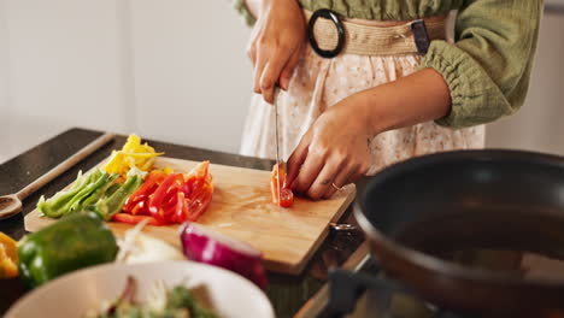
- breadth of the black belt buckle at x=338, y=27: 5 centimeters
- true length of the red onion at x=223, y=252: 10 centimeters
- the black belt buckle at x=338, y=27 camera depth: 162 centimeters
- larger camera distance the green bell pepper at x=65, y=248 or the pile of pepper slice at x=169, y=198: The pile of pepper slice
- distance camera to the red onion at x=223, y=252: 117 centimeters
